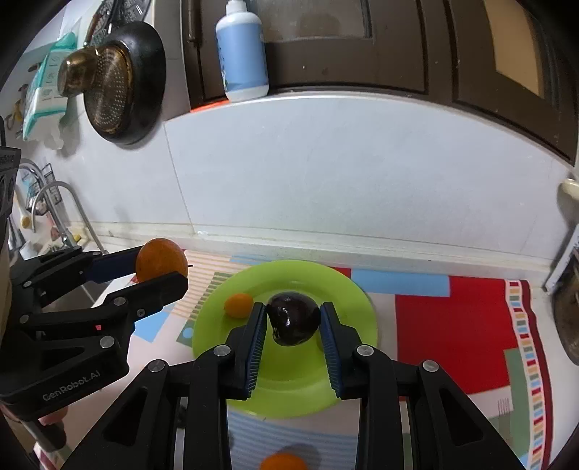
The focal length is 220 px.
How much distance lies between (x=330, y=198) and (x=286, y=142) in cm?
9.0

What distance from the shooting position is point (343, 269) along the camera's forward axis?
0.317m

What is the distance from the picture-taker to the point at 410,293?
0.920 ft

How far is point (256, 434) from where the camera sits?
0.161m

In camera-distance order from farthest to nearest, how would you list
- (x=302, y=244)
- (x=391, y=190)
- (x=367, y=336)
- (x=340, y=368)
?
(x=302, y=244) → (x=391, y=190) → (x=367, y=336) → (x=340, y=368)

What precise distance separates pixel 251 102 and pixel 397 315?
32.3 centimetres

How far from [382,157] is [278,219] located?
166 mm

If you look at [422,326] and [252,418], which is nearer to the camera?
[252,418]

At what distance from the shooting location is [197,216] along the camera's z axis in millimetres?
352

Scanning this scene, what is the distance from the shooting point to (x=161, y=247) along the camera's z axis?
4.87 inches

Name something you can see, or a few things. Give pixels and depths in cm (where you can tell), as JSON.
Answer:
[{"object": "small orange fruit", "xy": [239, 304], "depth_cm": 26.1}, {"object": "green plate", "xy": [347, 289], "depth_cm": 28.2}, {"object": "sink", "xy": [82, 295]}, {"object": "dark purple plum", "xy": [294, 319], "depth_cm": 10.9}, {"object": "colourful patterned mat", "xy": [452, 325], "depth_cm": 22.8}]

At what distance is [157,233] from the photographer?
391 millimetres

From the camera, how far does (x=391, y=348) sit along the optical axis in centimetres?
22.6

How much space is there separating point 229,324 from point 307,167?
0.717ft

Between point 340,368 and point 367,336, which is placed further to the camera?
point 367,336

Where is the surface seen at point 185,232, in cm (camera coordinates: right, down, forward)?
(-19.7, -3.0, 37.6)

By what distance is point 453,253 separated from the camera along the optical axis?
0.271 metres

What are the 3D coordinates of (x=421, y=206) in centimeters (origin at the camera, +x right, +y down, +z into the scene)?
(16.6, -5.5, 25.1)
